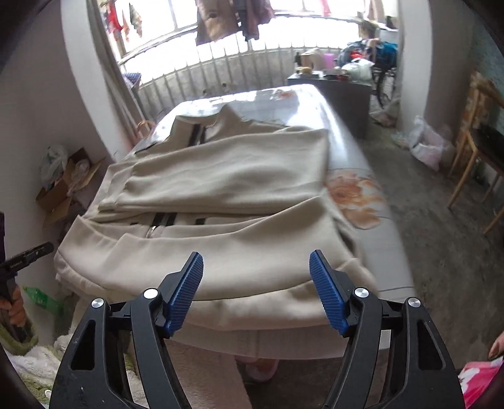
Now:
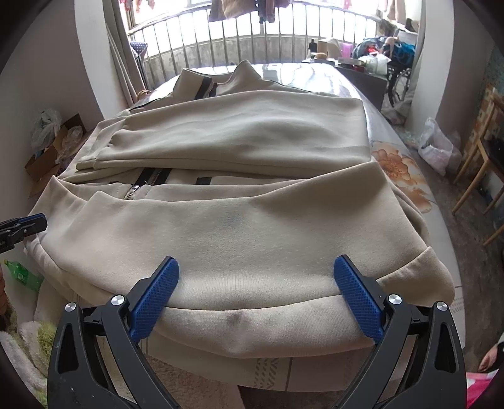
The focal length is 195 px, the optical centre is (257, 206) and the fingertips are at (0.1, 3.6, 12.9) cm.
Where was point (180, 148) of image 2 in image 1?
[181, 198]
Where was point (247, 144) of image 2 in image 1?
[227, 193]
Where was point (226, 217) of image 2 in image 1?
[216, 247]
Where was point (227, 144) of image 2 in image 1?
[214, 194]
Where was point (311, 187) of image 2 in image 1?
[270, 222]
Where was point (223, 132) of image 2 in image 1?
[210, 182]
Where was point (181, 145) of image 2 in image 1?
[182, 195]
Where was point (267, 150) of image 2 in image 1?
[242, 196]
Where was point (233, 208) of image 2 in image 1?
[220, 240]
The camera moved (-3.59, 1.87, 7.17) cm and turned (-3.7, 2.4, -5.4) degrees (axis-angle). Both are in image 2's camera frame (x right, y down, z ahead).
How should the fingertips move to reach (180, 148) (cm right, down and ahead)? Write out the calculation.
Same point in image 1: (181, 198)
Lens distortion: too large to triangulate
Depth by eye ~ 17.4 cm
Right of the camera ~ -7.5 cm
Down from the camera ~ -5.7 cm
Offset = (right, down, depth) - fingertips = (-7.5, -5.7, 17.4) - (0.1, 3.6, 12.9) = (-7.6, -9.3, 4.5) cm
Between the fingers? no
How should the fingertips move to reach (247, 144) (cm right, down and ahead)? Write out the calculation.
Same point in image 1: (227, 193)
Lens distortion: small
Corrected for the turn = (227, 193) rotated by (3.7, -2.4, 5.4) degrees = (220, 177)
Disparity in y = 177 - 144 = 33 px
Pixels from centre = 177 - 206 = -29 px
Depth = (focal length * move down - pixels from centre * move ahead) / disparity = (195 * 1.87 - (-29) * 7.17) / 33 = (364.65 - (-207.93)) / 33 = 572.58 / 33 = 17.4 cm
Right of the camera ~ -0.9 cm
Down from the camera ~ -5.8 cm
Offset = (right, down, depth) - fingertips = (-0.9, -5.8, 17.4) - (0.1, 3.6, 12.9) = (-1.0, -9.4, 4.5) cm
Between the fingers? no
